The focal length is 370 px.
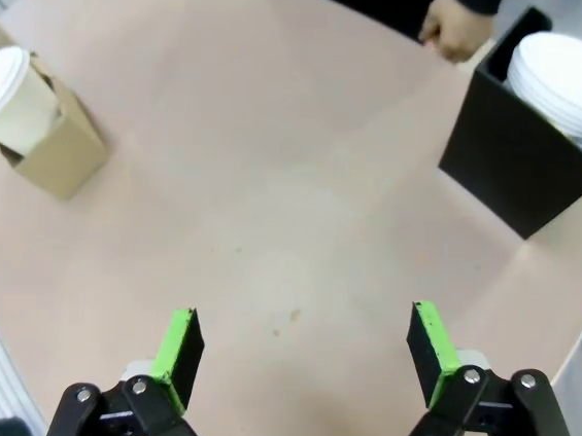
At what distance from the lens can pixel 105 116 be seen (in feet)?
1.39

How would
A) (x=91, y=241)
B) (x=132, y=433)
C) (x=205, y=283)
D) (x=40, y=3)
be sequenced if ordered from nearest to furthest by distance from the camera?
(x=132, y=433) → (x=205, y=283) → (x=91, y=241) → (x=40, y=3)

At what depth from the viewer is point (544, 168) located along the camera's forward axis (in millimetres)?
217

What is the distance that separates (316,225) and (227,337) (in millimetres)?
128

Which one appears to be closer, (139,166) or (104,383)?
(104,383)

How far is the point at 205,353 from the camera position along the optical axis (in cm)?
31.3

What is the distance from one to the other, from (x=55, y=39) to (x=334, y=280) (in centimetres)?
62.0

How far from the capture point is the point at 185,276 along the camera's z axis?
0.34 meters

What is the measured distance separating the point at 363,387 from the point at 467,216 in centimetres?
17.6

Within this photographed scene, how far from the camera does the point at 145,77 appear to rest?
1.426 feet

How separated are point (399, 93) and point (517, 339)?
0.27m

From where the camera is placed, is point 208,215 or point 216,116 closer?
point 208,215

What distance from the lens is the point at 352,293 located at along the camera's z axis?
1.021ft

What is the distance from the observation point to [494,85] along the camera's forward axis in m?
0.20

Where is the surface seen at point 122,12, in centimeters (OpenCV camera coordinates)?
(-27.2, -33.4, 50.2)

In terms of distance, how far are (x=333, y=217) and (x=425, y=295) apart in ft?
0.35

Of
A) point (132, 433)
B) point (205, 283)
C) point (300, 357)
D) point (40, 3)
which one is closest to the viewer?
point (132, 433)

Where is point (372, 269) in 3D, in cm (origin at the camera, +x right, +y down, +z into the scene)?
(7.0, 4.5, 31.5)

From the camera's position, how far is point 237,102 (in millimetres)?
396

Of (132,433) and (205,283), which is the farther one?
(205,283)

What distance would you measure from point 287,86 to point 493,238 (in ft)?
0.86

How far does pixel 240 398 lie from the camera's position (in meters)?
0.29

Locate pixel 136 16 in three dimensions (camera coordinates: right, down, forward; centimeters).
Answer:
(-23.8, -31.2, 48.9)
